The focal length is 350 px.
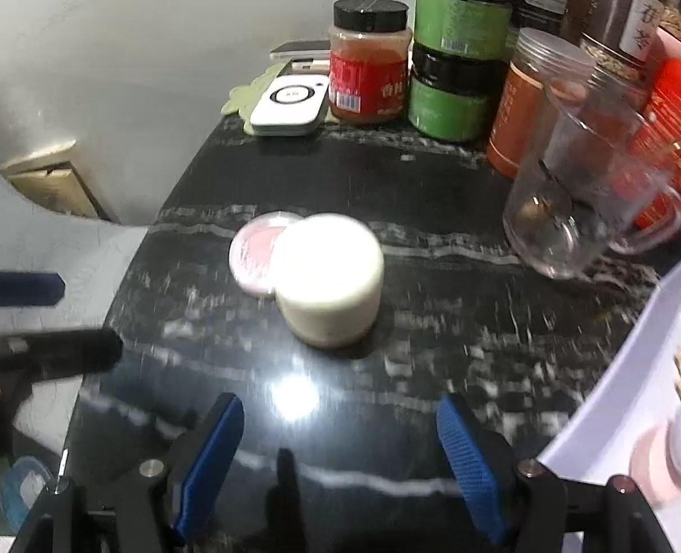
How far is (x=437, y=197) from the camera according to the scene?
0.224 metres

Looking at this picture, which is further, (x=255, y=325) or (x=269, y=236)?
(x=269, y=236)

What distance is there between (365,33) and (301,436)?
0.818 feet

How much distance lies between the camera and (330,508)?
126 millimetres

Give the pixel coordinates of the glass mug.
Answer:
(575,203)

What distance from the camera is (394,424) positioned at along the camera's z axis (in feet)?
0.480

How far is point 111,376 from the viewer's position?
161 millimetres

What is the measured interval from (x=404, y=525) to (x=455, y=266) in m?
0.142

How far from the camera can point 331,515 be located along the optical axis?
124mm

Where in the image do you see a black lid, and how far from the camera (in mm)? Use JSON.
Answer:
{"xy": [370, 14], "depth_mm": 181}

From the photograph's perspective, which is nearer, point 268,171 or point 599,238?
point 599,238

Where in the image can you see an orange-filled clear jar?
(527, 101)

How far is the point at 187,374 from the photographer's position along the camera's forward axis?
16.2 centimetres

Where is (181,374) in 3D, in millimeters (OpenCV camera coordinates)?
(-84, 51, 162)

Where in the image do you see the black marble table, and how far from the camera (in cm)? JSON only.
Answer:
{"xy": [400, 480], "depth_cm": 13.1}

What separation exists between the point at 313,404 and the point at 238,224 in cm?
12.6

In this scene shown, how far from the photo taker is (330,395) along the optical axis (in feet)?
0.509

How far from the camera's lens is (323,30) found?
0.311 meters

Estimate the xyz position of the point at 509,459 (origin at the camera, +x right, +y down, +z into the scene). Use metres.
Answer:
(0.044, 0.047, 0.073)

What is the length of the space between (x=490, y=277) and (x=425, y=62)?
0.158m

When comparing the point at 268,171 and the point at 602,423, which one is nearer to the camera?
the point at 602,423
